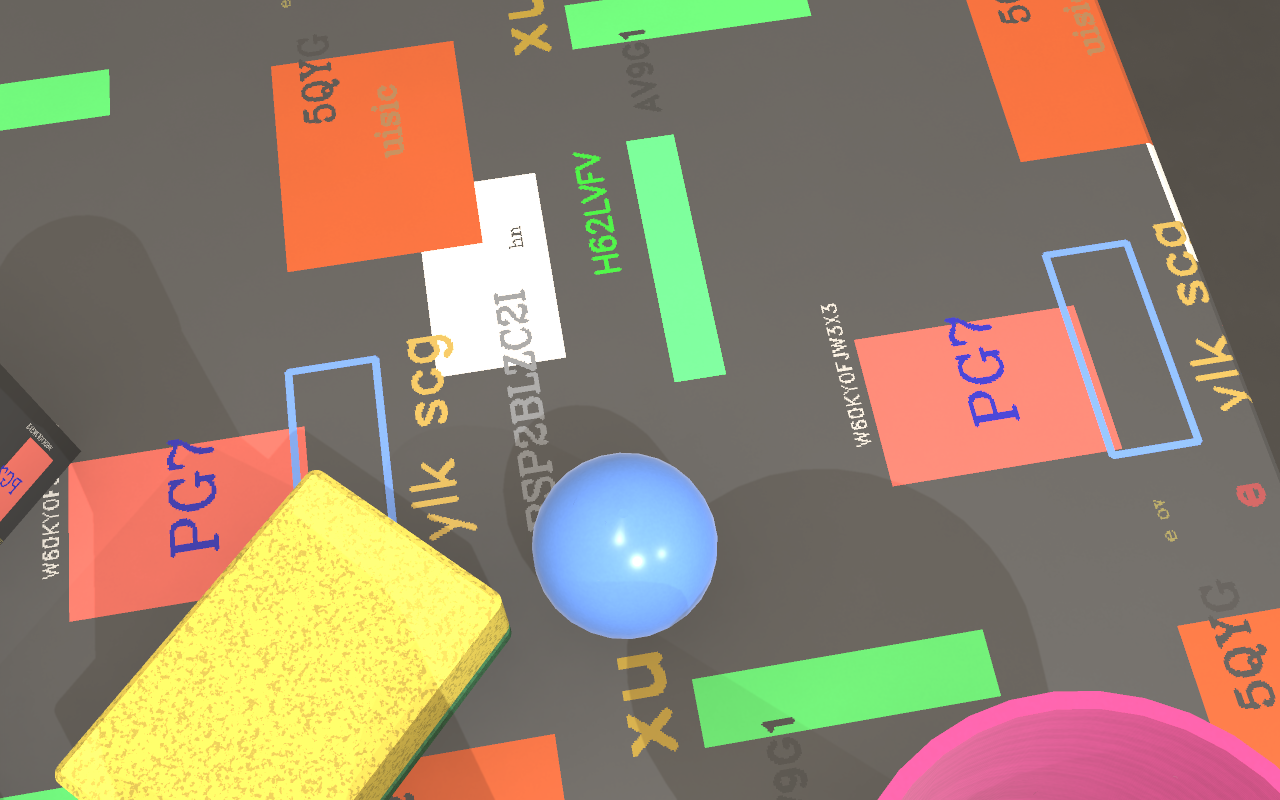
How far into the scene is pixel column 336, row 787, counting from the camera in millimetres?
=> 303
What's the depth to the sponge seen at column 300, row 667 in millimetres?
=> 314
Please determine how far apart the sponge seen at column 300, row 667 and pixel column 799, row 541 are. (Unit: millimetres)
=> 123
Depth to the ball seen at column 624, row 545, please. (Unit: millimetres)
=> 312
